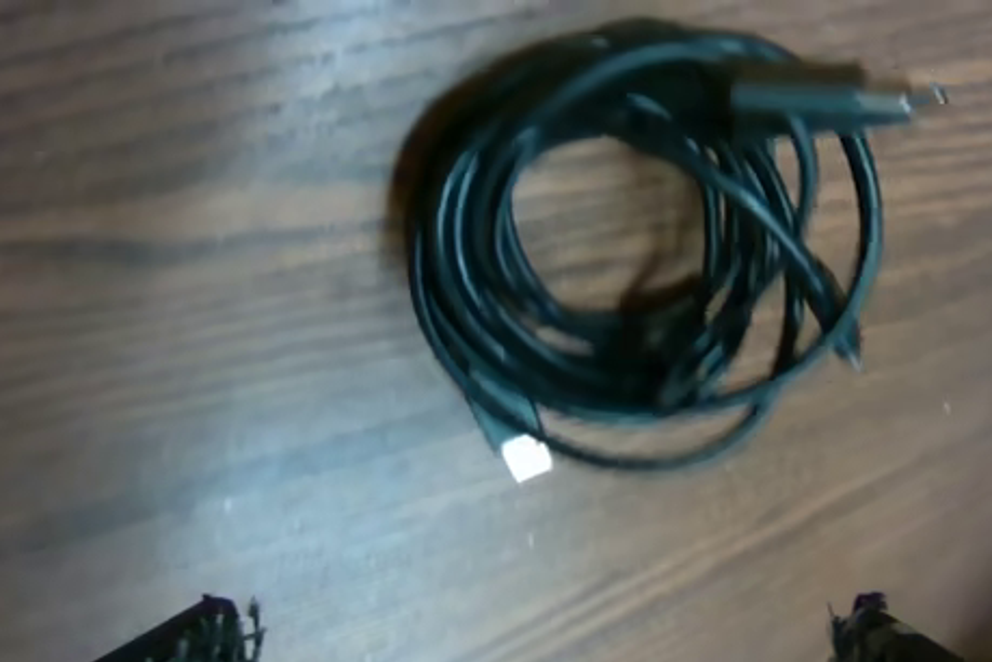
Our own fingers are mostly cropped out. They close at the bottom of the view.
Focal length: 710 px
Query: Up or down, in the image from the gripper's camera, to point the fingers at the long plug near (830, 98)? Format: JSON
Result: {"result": "up"}
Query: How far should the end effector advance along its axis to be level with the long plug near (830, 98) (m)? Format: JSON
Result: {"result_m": 0.055}
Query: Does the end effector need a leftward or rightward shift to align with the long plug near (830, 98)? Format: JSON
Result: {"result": "right"}
